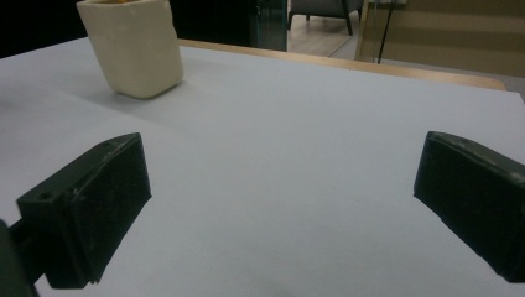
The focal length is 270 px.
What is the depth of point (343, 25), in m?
3.486
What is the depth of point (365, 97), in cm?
32.0
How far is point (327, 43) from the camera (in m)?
2.839
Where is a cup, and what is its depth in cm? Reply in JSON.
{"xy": [131, 34], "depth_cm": 28.9}
